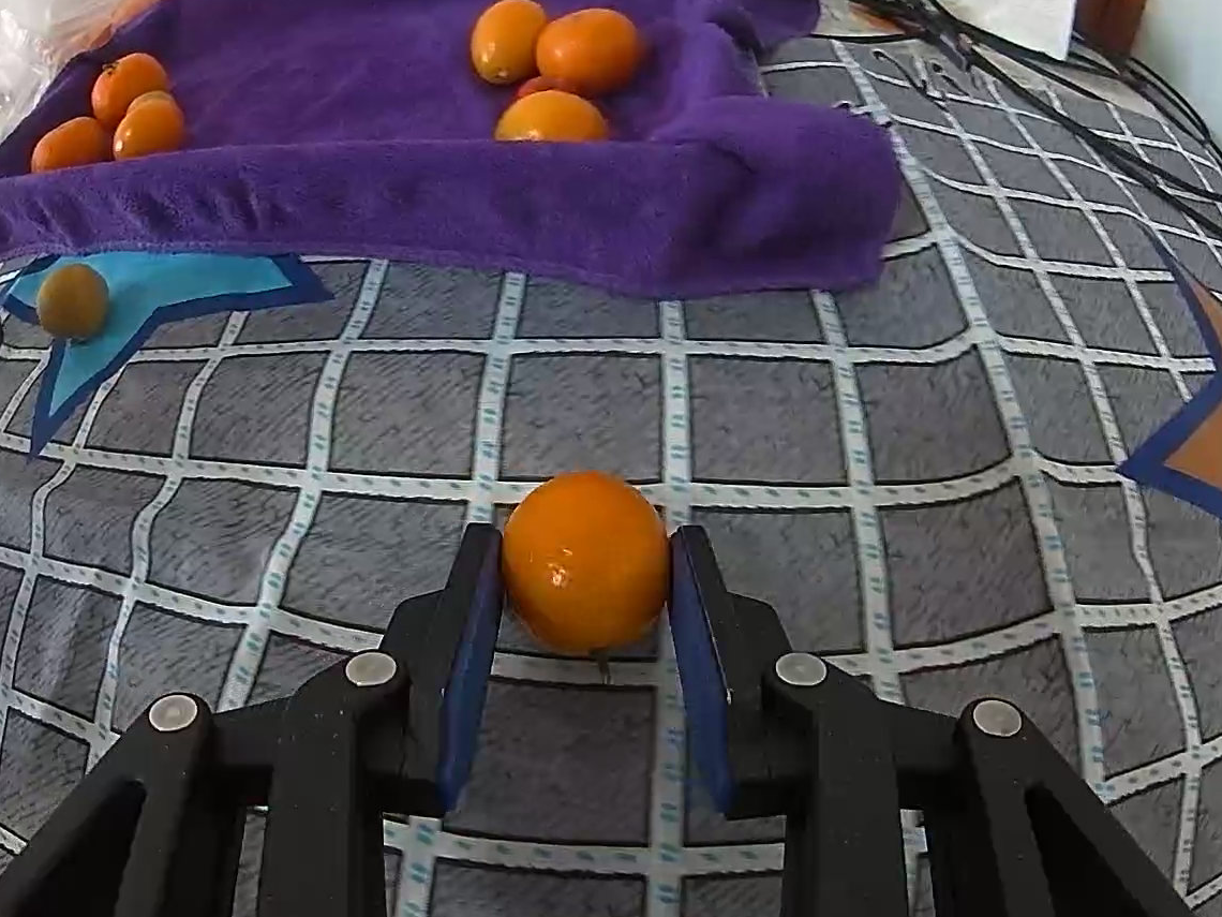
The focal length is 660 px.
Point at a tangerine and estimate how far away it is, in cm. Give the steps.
Position in the image: (586, 544)
Endpoints: (565, 474), (606, 648)
Size in pixels = √((606 - 565)² + (648 - 474)²) = 179 px
Actual size ≈ 3.1 cm
Distance = focal length · actual size / size in pixels = 660 · 3.1 / 179 = 11.4 cm
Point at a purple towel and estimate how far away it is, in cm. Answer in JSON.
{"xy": [331, 93], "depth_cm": 25.1}
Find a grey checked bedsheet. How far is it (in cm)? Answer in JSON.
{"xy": [896, 461], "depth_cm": 14.0}
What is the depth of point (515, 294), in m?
0.178
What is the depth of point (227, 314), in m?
0.181
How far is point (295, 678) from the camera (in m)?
0.114
